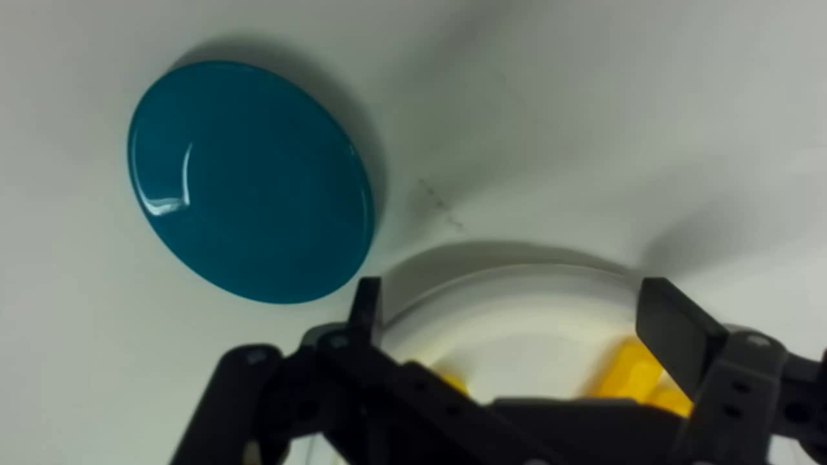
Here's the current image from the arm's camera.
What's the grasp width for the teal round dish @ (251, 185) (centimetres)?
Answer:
About 9.8 centimeters
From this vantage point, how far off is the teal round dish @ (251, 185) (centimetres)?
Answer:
About 18.1 centimeters
